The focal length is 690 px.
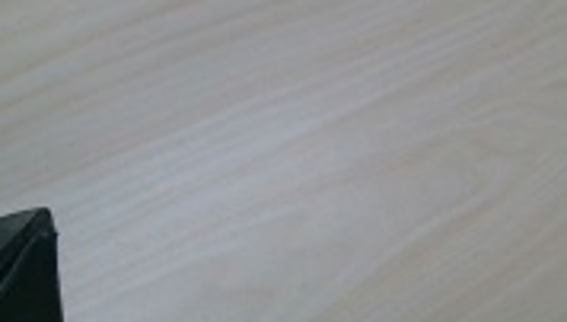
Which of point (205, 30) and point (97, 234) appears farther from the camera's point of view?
point (205, 30)

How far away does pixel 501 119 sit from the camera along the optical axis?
1.097ft

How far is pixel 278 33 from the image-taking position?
12.74 inches

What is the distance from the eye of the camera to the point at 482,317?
0.296 meters

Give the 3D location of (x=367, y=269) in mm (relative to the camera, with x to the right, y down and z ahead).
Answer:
(36, 46, 292)

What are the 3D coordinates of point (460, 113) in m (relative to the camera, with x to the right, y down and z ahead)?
(0.083, -0.022, 0.330)

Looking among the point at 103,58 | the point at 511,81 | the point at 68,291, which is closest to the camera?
the point at 68,291

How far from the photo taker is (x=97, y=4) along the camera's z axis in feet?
1.011

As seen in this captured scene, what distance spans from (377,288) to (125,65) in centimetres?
14.4

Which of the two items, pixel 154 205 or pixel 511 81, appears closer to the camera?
pixel 154 205

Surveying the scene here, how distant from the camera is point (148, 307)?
0.873ft

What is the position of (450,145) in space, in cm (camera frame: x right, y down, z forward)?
(7.7, -0.7, 32.3)

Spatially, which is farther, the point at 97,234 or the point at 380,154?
the point at 380,154

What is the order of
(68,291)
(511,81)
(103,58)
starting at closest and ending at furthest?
1. (68,291)
2. (103,58)
3. (511,81)

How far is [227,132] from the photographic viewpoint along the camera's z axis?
0.985 feet

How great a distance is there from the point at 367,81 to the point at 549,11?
0.113 metres

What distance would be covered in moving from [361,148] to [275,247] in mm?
62

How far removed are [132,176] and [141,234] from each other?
25 millimetres

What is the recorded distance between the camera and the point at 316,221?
0.967 ft

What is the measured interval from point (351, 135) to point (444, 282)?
0.076 metres

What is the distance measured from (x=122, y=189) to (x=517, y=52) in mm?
206

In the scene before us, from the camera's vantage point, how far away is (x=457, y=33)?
347 millimetres

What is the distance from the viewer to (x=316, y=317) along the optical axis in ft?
0.918
